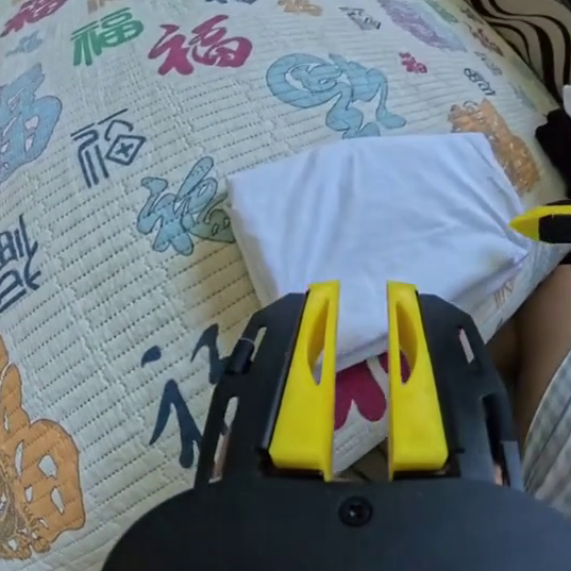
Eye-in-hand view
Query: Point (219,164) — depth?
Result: about 7.9in
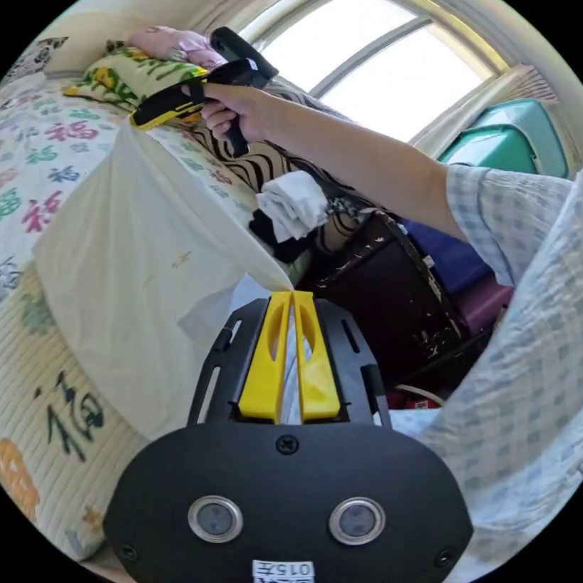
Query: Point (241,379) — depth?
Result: about 2.8in
